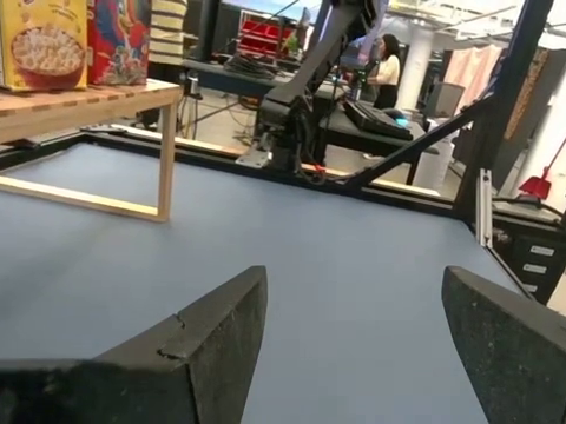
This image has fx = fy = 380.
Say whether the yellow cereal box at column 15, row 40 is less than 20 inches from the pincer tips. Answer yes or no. Yes
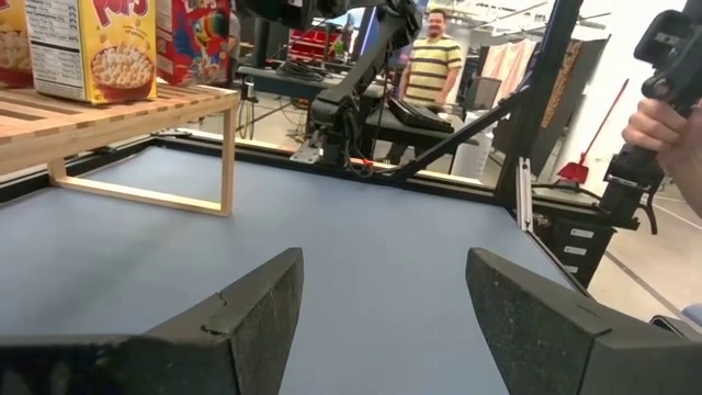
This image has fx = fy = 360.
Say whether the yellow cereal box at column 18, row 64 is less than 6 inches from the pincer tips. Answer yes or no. No
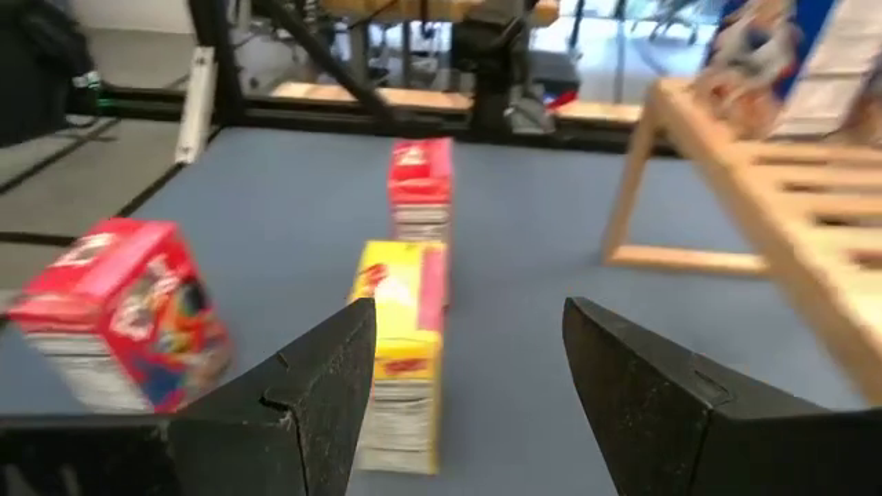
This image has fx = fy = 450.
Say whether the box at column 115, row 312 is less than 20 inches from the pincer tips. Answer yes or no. Yes
